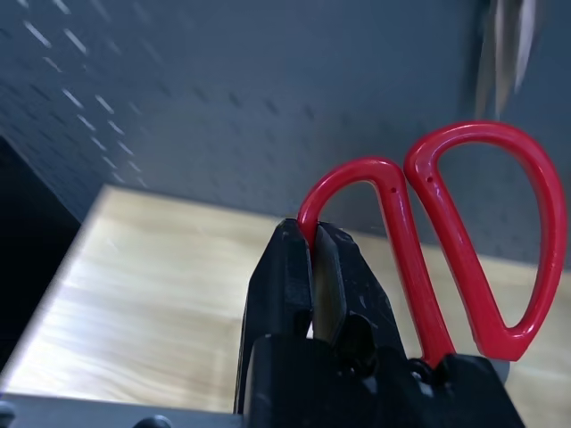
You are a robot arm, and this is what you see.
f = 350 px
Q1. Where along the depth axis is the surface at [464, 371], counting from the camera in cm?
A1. It's about 6.7 centimetres away.

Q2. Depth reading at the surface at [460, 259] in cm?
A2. Depth: 10.9 centimetres.

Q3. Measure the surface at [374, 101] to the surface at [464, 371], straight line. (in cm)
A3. 16.9 centimetres or so.

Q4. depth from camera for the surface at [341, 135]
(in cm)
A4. Depth: 23.3 centimetres.

